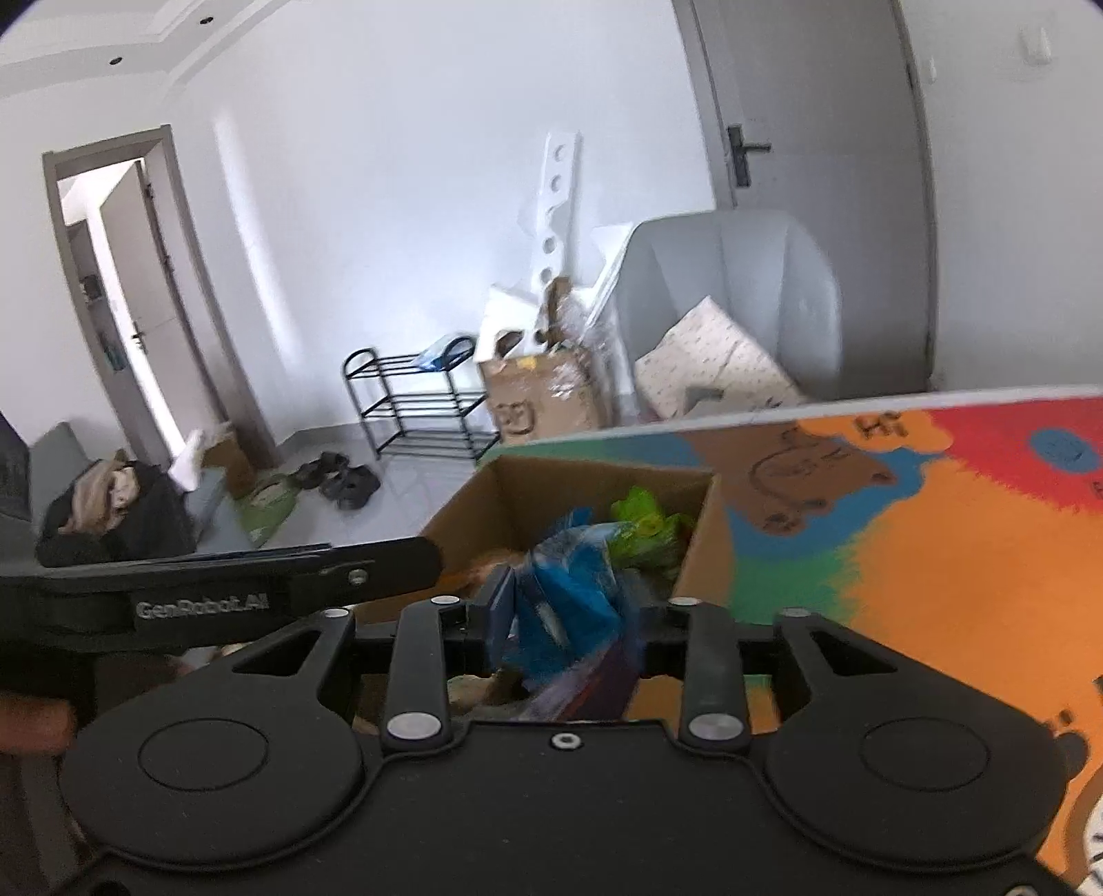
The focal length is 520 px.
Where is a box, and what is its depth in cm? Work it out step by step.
Position in the image: (538, 396)
Opposite edges: (488, 405), (594, 384)
Apparent size = √((594 − 488)² + (405 − 384)²) = 108 px
Actual size ≈ 41.0 cm
Depth = focal length × actual size / apparent size = 520 × 41.0 / 108 = 197.4 cm
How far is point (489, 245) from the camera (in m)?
1.902
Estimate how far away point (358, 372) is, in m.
2.217
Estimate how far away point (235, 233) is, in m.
2.085
